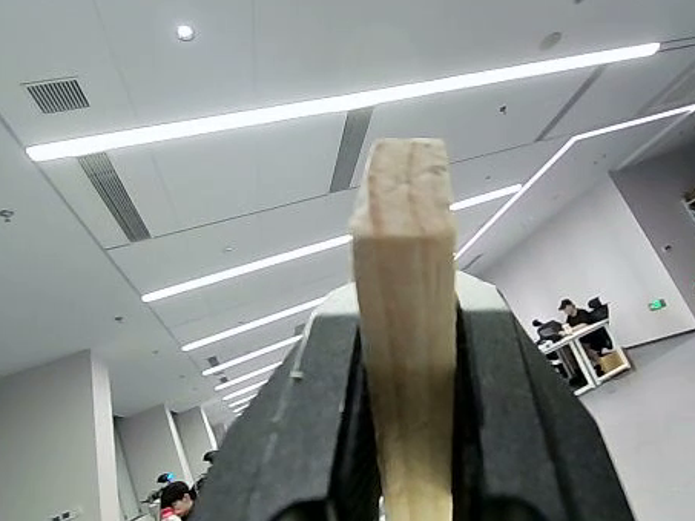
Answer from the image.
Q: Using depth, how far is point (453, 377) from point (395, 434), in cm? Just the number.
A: 1.5
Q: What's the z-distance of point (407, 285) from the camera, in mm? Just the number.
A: 64
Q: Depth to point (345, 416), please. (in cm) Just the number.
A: 6.5
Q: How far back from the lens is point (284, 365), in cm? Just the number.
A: 7.3
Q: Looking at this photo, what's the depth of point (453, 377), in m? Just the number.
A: 0.069
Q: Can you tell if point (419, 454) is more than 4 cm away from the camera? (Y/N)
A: Y.
